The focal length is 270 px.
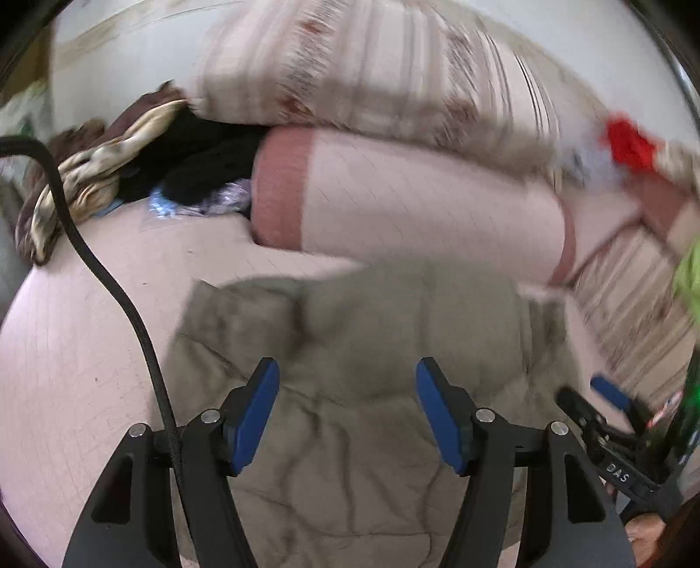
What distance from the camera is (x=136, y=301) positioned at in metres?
0.316

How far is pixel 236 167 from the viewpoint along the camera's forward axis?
0.471 m

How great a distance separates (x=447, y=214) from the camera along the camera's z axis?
467 millimetres

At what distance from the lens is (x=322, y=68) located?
0.325 m

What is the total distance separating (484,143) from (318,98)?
1.057 ft

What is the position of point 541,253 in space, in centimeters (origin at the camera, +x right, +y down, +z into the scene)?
(46.7, -9.4, 52.1)

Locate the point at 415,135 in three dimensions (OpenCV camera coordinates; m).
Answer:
(0.125, -0.291, 0.427)

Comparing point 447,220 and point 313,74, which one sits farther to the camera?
point 447,220

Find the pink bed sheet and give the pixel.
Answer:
[78,349]

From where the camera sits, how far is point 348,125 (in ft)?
1.378

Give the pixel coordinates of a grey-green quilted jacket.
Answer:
(350, 349)

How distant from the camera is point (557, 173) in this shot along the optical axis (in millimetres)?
617

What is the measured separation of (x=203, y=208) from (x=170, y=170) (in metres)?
0.132

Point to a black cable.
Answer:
(109,283)

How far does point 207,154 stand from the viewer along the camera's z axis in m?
0.454

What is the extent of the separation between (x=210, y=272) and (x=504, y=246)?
573mm

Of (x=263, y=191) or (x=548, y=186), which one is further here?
(x=548, y=186)

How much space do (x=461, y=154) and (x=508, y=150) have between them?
0.102 metres

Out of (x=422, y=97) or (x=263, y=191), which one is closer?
(x=422, y=97)

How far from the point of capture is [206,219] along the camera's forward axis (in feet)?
1.487
